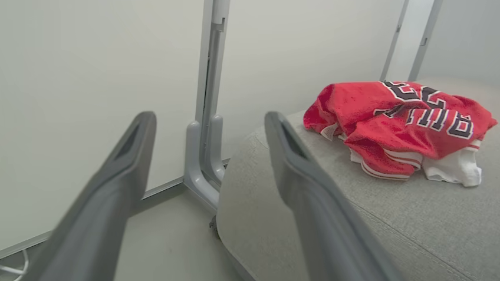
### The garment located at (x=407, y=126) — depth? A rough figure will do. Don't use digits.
thirty-six centimetres

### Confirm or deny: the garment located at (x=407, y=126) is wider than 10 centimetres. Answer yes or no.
yes

